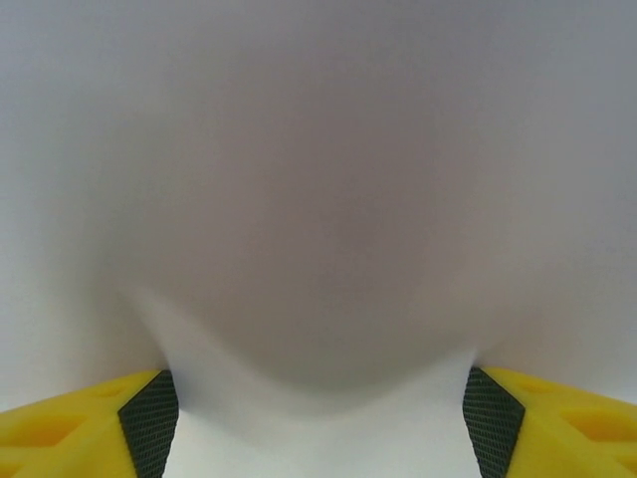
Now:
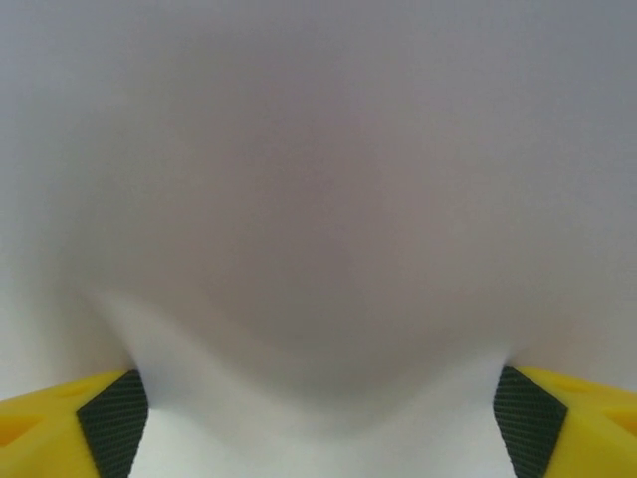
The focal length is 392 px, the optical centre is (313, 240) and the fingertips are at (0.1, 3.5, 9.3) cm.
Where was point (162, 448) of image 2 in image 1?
[191, 448]
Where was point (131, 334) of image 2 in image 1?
[166, 335]
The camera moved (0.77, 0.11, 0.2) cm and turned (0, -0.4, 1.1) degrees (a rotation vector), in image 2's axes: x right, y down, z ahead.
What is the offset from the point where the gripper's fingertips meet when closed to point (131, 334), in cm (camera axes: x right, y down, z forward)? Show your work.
In image 1: (166, 335)
Lens distortion: small
Corrected for the turn = (166, 335) rotated by (0, 0.4, -1.1) degrees = (171, 338)
Disparity in x = 171 - 131 = 40 px
Pixels from centre = 171 - 313 = -142 px
Depth = (focal length * move right - pixels from centre * move ahead) / disparity = (392 * 0.77 - (-142) * 0.2) / 40 = (301.84 - (-28.4)) / 40 = 330.24 / 40 = 8.3 cm
Right of the camera = (x - centre x) * depth / focal length = (131 - 313) * 8.3 / 392 = -3.9 cm
Down from the camera = (y - centre y) * depth / focal length = (334 - 240) * 8.3 / 392 = 2.0 cm
Offset = (right, down, depth) - fingertips = (-3.9, 2.0, 8.3) - (0.1, 3.5, 9.3) = (-4.0, -1.5, -1.0) cm
Is that point where the fingertips would close? no
